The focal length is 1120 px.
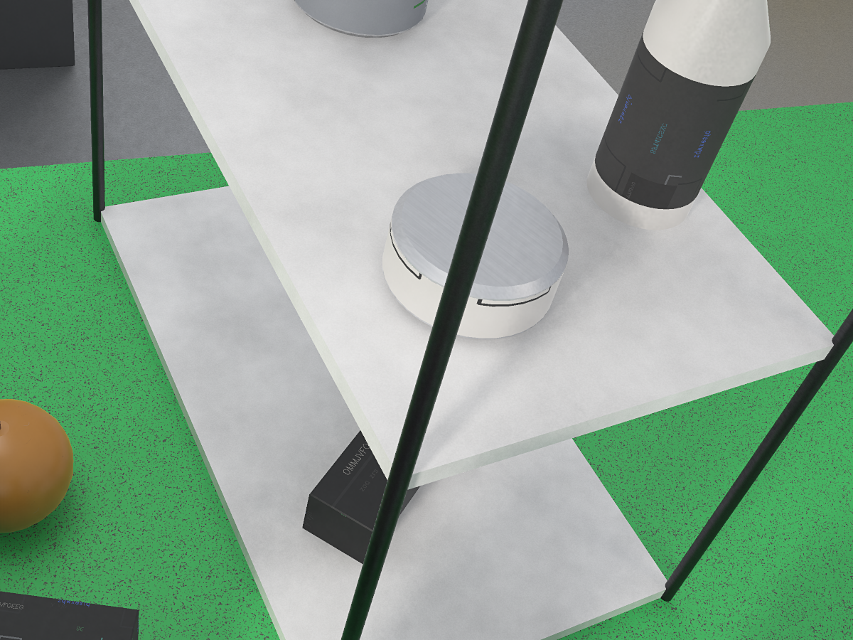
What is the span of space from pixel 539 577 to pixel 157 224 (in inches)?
15.92

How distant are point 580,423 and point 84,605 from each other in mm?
293

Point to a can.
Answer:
(505, 267)

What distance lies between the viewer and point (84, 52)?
234.4 centimetres

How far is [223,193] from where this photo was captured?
921mm

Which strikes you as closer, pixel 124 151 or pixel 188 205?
pixel 188 205

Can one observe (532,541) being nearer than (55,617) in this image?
No

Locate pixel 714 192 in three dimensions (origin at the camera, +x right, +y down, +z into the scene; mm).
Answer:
(276, -122, 1073)

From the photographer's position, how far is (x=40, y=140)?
2.133 meters

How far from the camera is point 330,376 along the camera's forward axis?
0.811 metres

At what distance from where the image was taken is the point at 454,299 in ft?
1.236

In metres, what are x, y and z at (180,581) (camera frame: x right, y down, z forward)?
(-0.152, 0.161, 0.691)

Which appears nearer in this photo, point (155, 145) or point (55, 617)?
point (55, 617)

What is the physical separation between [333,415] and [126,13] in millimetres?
1931

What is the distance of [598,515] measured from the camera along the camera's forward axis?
2.537ft

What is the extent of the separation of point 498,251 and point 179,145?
179.3 cm

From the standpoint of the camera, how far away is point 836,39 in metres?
3.017

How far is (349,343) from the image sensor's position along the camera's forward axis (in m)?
0.504
